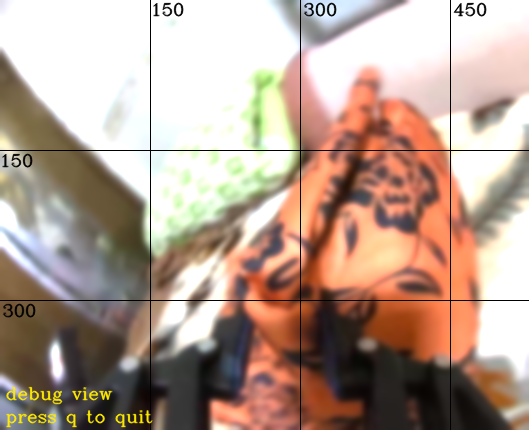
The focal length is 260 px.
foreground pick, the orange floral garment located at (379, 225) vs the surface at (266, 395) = orange floral garment located at (379, 225)
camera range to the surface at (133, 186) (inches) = 43.1
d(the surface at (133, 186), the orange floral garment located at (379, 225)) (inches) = 46.8
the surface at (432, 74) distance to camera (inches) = 12.3
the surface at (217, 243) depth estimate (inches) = 21.7
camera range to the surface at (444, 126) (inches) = 12.5
